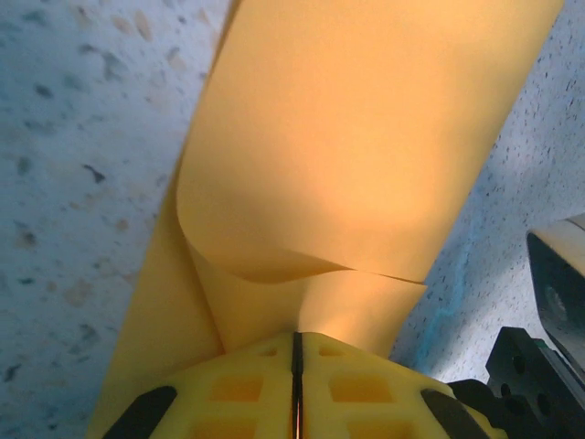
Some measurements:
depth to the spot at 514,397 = 0.120 m
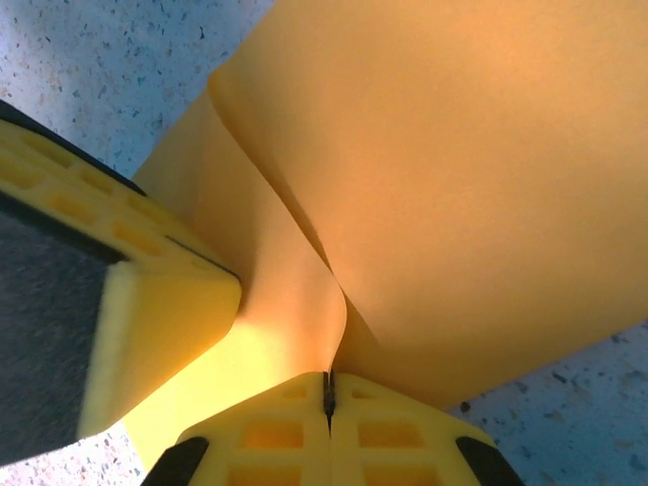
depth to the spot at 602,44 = 0.066 m
